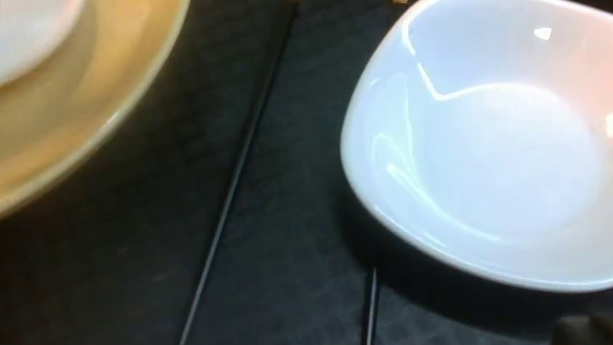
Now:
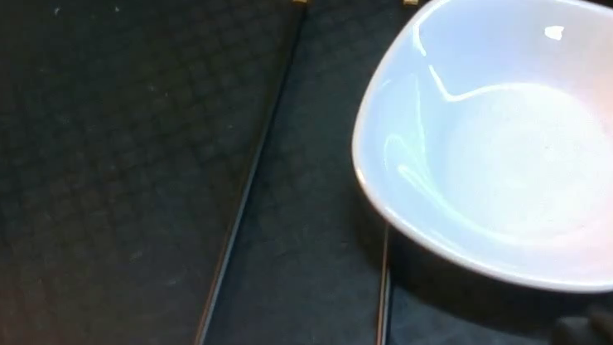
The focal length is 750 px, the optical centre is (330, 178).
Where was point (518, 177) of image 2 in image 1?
[505, 177]
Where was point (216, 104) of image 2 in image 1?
[204, 101]
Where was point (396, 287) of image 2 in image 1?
[382, 285]
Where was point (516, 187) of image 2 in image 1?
[503, 186]
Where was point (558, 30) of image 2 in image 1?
[546, 31]
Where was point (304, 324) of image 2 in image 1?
[290, 322]
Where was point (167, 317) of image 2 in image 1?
[152, 313]
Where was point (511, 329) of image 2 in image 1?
[496, 328]
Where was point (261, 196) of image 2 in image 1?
[248, 193]
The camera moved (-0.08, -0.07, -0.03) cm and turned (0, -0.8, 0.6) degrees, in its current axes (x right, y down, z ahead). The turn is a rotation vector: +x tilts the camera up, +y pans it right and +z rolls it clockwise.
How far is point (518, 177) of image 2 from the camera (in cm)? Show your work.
Match in image 1: (505, 177)
Lens distortion: small
Without the rotation = (505, 177) rotated by (0, 0.8, -0.6) degrees = (516, 175)
Disparity in x = 516 - 518 = -2 px, too small to triangulate
Depth by eye ~ 31.1 cm
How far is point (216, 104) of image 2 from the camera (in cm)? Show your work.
Match in image 1: (204, 101)
Lens distortion: small
Without the rotation = (204, 101) rotated by (0, 0.8, -0.6) degrees = (214, 102)
Disparity in x = 214 - 216 = -2 px, too small to triangulate
Depth by eye ~ 34.2 cm
